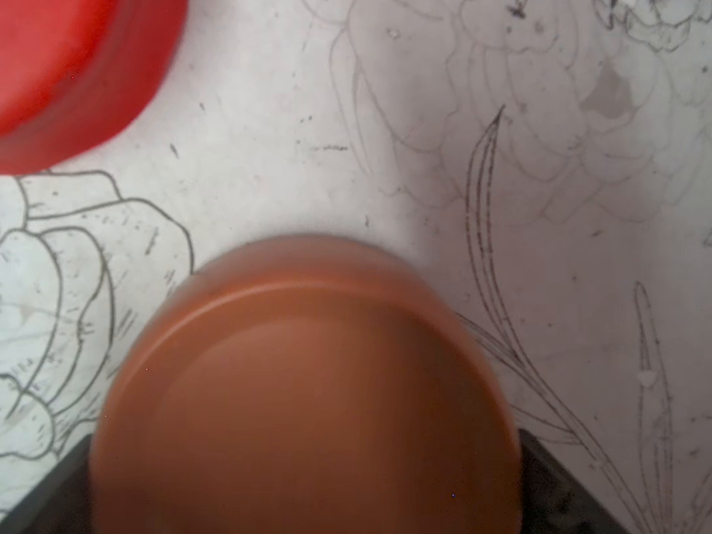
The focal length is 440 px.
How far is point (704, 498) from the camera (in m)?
0.12
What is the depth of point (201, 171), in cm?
9.7
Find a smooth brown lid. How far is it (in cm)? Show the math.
Pixel: (308, 428)
Edge pixels: (99, 421), (512, 421)
Size in pixels = 512 − 99 = 413 px
True size ≈ 7.7 cm
Distance = focal length × true size / size in pixels = 440 × 7.7 / 413 = 8.2 cm
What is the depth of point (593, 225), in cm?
10.9
